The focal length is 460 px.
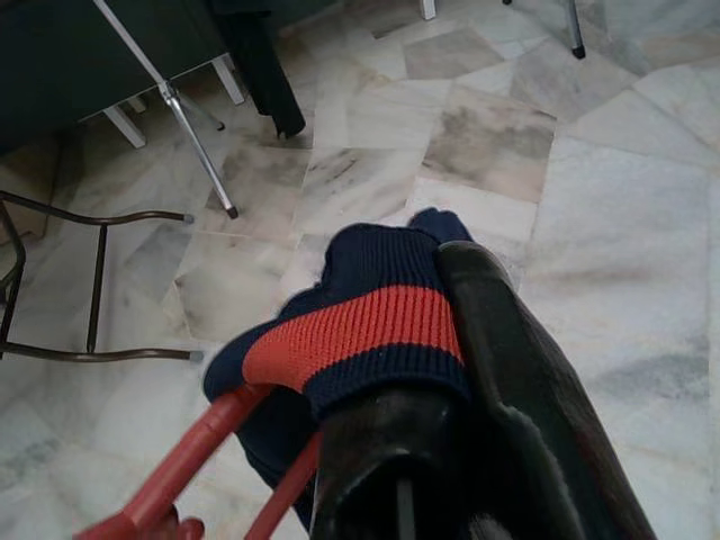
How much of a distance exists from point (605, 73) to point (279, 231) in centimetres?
95.6

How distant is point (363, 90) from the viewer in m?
1.435

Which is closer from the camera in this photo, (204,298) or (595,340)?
(595,340)

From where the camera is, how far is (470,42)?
1.423m

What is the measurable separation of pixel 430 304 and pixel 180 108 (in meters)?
1.282

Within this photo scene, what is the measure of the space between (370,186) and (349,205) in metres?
0.079

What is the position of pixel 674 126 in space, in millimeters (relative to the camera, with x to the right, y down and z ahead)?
(726, -320, 1045)

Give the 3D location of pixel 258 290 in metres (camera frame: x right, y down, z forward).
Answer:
(-0.246, 0.062, 1.094)

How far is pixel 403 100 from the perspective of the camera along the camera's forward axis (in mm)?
1354

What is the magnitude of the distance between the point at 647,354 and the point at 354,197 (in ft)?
2.397

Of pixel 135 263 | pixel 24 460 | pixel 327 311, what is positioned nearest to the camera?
pixel 327 311

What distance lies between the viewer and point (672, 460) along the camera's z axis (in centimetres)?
72.0

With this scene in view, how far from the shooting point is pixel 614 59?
1.217m

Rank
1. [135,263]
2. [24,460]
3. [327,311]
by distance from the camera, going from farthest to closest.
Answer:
1. [135,263]
2. [24,460]
3. [327,311]

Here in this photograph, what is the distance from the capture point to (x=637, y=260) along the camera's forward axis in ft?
2.947

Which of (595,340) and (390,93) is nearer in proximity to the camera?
(595,340)

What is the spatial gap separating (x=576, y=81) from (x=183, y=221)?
1.149 m

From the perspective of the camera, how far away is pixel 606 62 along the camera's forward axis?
1218 mm

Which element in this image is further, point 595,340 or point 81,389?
point 81,389

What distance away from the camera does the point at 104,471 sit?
963mm

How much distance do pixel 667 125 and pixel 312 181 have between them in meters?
0.880

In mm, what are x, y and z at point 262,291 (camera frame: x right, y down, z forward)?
(-234, 65, 1089)

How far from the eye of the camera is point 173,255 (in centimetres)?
124.4
